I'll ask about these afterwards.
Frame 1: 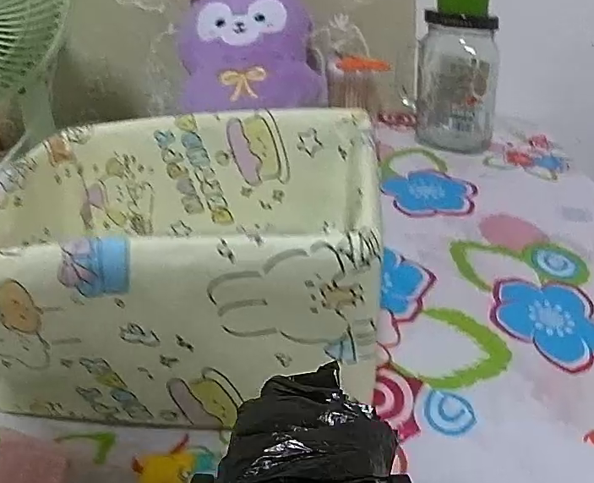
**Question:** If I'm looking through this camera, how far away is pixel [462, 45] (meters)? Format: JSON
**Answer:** {"estimate_m": 0.446}

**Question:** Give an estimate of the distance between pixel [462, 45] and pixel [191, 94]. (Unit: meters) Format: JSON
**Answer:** {"estimate_m": 0.261}

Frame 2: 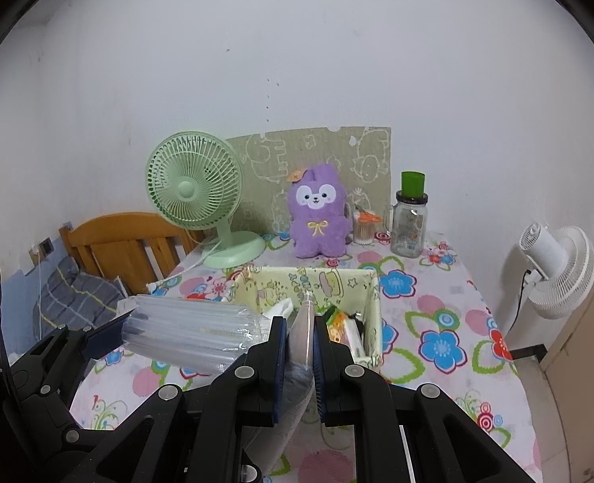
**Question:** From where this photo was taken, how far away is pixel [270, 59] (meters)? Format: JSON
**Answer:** {"estimate_m": 0.485}

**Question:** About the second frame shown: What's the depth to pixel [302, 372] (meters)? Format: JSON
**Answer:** {"estimate_m": 0.098}

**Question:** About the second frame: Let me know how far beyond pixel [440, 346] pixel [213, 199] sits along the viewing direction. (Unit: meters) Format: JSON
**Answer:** {"estimate_m": 0.160}

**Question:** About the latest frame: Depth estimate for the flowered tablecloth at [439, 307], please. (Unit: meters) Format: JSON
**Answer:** {"estimate_m": 0.360}

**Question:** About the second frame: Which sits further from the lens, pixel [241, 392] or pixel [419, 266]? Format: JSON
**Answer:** {"estimate": "pixel [419, 266]"}

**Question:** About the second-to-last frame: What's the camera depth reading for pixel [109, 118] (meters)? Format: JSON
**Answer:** {"estimate_m": 0.640}

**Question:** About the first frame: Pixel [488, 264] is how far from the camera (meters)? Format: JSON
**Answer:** {"estimate_m": 0.322}

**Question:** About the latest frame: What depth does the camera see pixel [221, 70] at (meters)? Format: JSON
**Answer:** {"estimate_m": 0.509}

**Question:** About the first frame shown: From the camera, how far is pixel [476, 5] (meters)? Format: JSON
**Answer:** {"estimate_m": 0.429}

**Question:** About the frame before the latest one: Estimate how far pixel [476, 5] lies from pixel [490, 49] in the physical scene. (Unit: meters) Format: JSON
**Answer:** {"estimate_m": 0.044}

